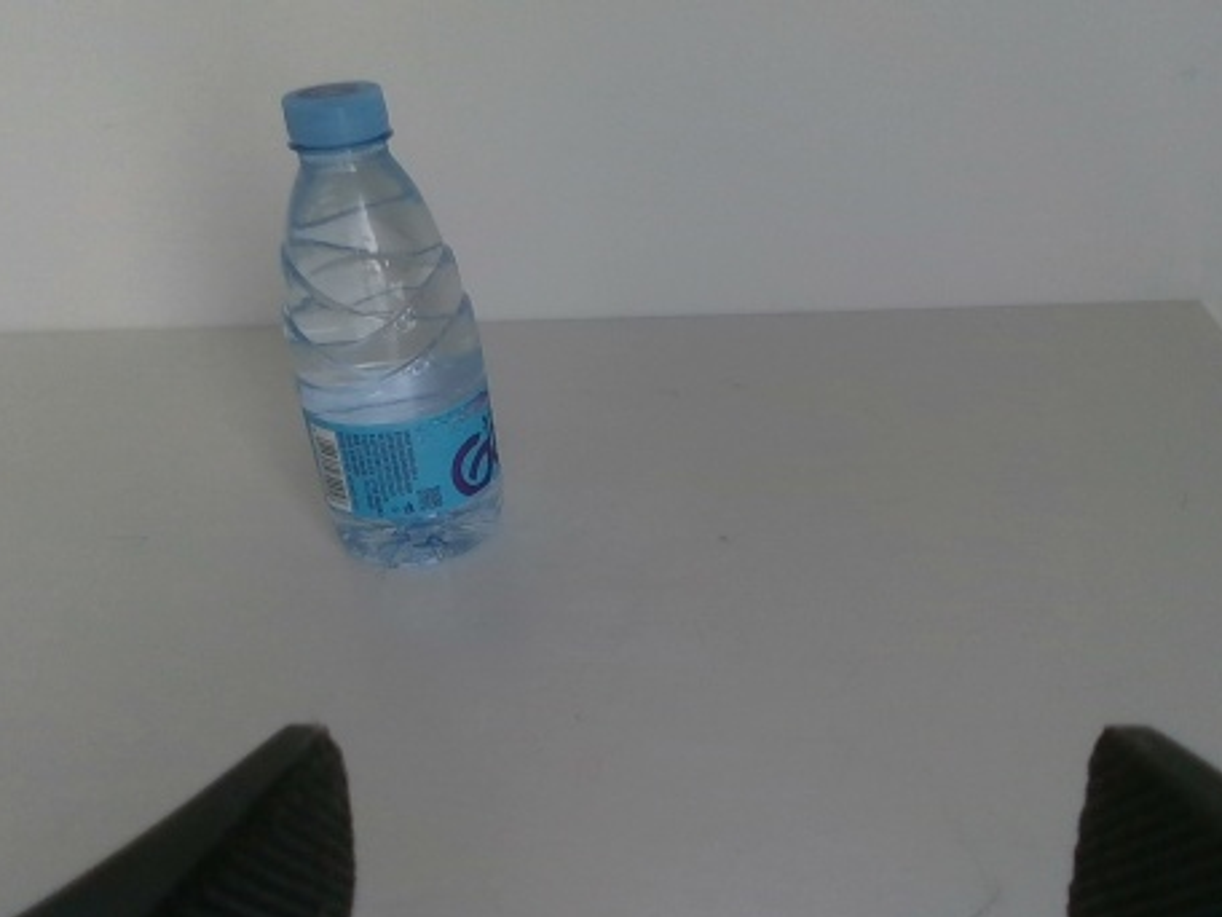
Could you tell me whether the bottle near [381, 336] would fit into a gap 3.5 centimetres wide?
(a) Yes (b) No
(b) No
